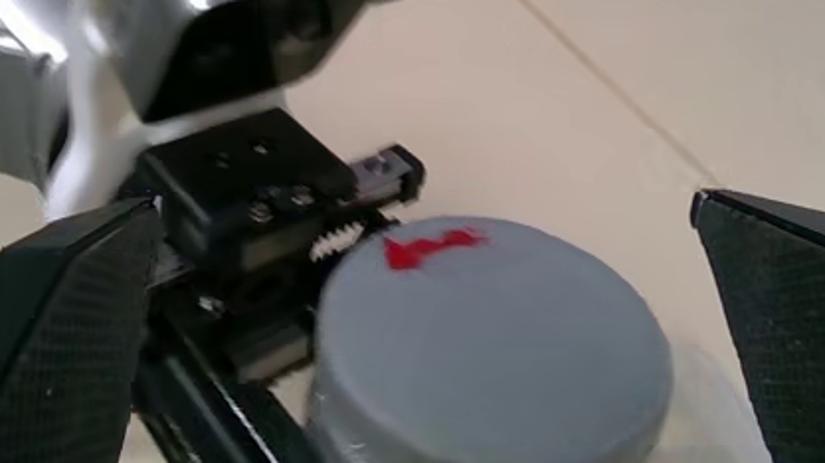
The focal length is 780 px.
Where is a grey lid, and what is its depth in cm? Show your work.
Position in the image: (495, 369)
Edge pixels: (317, 368), (669, 368)
Size in the image = 669 - 317 = 352 px
Actual size: about 4.3 cm
Depth = focal length * actual size / size in the image = 780 * 4.3 / 352 = 9.5 cm
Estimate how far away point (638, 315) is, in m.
0.101
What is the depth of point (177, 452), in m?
0.135
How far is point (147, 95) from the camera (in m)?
0.137
